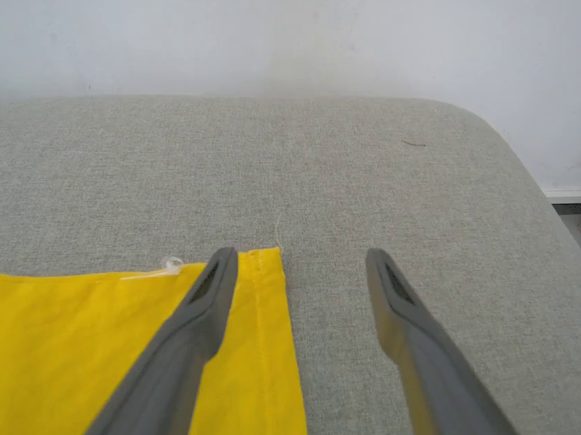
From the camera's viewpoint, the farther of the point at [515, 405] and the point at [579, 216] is the point at [579, 216].
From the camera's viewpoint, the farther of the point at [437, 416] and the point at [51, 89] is the point at [51, 89].
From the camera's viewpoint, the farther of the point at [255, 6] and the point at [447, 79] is the point at [447, 79].
